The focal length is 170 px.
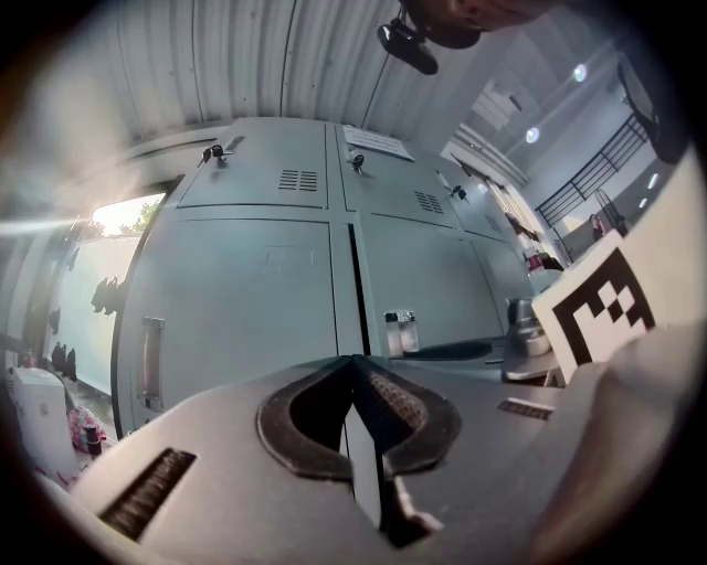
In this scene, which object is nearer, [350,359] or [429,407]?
[429,407]

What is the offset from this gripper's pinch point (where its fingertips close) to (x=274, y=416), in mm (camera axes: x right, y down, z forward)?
(-36, -4, -63)

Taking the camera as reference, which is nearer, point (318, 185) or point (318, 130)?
point (318, 185)

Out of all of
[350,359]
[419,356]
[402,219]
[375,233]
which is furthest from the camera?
[402,219]

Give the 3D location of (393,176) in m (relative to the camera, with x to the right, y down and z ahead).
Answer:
(0.100, -0.252, 0.362)

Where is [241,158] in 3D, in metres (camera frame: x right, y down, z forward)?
(-0.235, -0.256, 0.267)

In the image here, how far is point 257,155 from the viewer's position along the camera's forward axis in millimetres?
281

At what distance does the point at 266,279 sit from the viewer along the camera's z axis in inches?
7.27

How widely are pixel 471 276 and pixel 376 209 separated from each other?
22.5 centimetres

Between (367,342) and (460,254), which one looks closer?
(367,342)

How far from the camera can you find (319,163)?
30.9cm

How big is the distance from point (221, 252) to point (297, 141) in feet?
1.136

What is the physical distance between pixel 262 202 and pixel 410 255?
0.252 meters

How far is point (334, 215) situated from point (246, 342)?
0.213m

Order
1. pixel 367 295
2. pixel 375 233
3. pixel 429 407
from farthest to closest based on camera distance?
pixel 375 233, pixel 367 295, pixel 429 407

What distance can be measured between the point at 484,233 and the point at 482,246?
0.241 feet

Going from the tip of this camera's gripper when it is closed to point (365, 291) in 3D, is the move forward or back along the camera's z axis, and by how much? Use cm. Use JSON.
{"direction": "forward", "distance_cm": 10.4}

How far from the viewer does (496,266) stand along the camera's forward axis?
1.091ft

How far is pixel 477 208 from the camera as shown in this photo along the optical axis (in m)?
0.440

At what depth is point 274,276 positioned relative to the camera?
0.189 metres

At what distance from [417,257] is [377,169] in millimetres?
252

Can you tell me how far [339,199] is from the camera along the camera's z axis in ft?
0.902

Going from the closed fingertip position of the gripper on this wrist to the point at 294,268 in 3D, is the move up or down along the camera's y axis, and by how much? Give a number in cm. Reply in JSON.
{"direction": "up", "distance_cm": 6.6}

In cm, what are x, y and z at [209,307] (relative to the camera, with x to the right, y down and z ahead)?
(-16.1, 3.2, 15.2)

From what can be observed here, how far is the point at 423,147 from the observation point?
1.234 m

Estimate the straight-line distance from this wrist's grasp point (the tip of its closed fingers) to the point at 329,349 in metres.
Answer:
0.072

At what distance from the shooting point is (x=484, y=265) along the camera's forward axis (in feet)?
1.039
